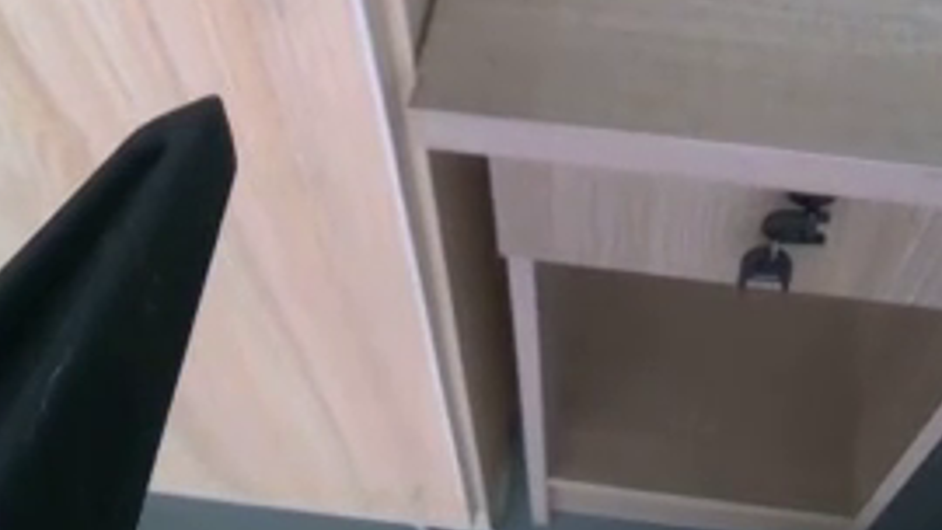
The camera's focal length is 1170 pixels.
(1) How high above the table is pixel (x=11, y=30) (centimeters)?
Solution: 1.7 cm
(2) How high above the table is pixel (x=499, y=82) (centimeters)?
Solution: 0.0 cm
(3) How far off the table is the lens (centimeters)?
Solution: 37.8 cm
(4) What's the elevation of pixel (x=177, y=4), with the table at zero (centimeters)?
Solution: 4.5 cm
